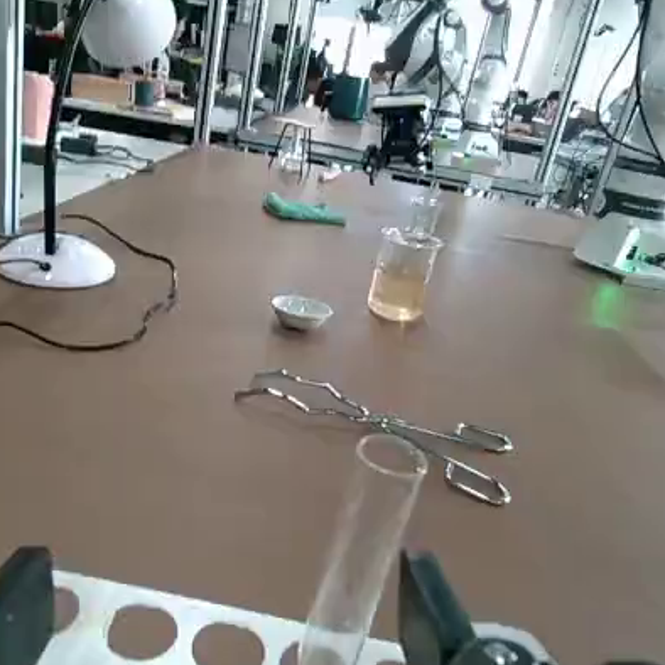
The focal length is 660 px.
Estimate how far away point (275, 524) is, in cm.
41.6
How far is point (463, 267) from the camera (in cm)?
110.4
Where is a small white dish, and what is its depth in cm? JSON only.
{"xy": [301, 314], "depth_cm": 70.5}
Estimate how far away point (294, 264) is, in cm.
95.6
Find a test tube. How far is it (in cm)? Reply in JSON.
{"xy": [390, 466], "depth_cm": 16.5}
